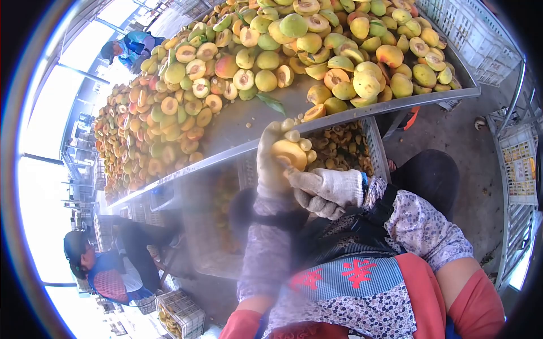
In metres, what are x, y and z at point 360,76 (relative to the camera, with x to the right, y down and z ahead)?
(0.139, -0.180, 0.266)

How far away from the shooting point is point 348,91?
12.22 inches

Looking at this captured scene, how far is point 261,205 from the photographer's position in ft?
0.997

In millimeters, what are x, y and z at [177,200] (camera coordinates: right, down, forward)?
(-599, 151, 812)

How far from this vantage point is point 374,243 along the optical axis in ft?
0.973

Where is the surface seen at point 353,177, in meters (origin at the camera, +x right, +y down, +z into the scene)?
(0.109, 0.007, 0.266)

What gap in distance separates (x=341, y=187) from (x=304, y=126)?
0.476ft

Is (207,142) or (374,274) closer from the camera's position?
(374,274)

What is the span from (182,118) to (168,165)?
0.529 feet

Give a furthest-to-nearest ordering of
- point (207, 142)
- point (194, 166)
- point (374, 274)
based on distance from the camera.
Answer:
1. point (207, 142)
2. point (194, 166)
3. point (374, 274)

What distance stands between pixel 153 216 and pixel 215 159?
920mm

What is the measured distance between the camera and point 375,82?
254 mm

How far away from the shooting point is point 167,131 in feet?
1.441

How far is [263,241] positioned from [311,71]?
14.86 inches

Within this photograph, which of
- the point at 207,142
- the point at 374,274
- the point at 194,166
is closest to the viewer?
the point at 374,274

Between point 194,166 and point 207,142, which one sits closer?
point 194,166

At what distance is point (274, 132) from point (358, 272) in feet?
0.834

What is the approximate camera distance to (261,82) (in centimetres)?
38.9

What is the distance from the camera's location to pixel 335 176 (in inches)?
10.69

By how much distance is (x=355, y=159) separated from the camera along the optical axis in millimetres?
626

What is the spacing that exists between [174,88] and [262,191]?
0.435 m

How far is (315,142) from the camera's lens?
637 mm
